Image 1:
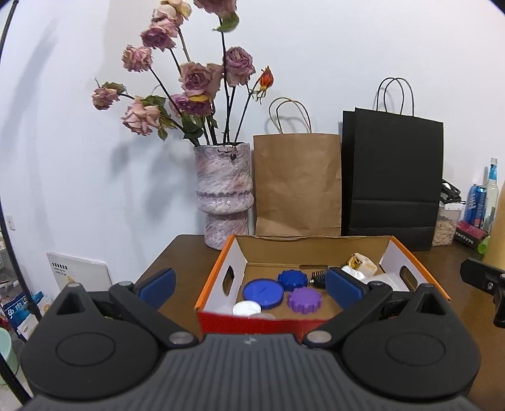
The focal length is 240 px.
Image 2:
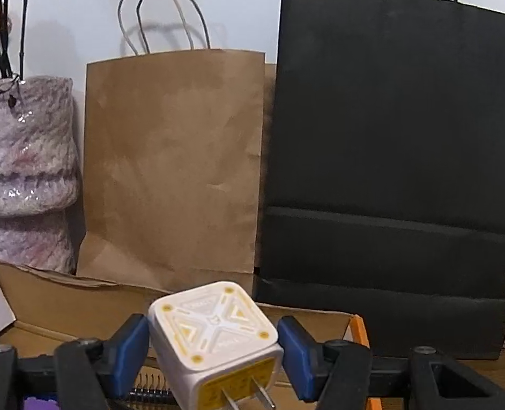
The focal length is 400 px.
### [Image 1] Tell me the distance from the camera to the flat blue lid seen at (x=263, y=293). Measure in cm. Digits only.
36.6

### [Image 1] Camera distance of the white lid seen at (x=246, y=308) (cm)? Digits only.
32.3

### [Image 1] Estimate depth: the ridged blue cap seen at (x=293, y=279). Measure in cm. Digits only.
39.3

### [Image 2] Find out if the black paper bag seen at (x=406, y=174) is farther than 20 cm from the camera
Yep

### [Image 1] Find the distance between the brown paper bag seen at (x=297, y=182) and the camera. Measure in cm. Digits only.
52.7

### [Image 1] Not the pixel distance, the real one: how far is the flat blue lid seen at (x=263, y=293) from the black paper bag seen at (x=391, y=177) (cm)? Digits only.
37.0

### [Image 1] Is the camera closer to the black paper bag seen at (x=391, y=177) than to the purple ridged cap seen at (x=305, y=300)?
Nope

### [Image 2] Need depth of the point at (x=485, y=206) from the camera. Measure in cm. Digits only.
30.7

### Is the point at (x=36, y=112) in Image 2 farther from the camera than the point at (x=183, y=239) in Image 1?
Nope

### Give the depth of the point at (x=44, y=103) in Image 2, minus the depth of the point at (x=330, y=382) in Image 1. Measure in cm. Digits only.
32.1

